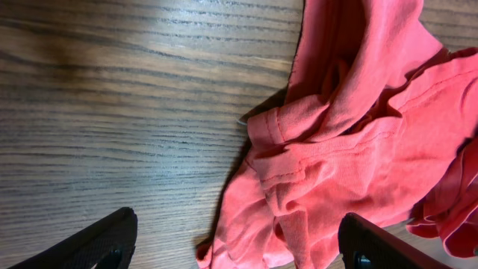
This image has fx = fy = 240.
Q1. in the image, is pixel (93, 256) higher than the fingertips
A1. No.

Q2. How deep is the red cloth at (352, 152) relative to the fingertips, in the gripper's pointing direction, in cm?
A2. 5.3 centimetres forward.

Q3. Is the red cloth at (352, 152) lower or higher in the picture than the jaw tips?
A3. Higher.

